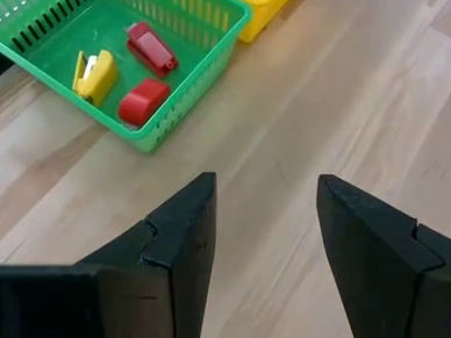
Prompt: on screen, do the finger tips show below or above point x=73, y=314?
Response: In the 2D image, the finger tips are above point x=73, y=314.

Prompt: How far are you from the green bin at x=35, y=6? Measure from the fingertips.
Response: Estimated at 9.7 inches.

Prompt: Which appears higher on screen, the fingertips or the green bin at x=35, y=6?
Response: In the photo, the green bin at x=35, y=6 appears higher than the fingertips.

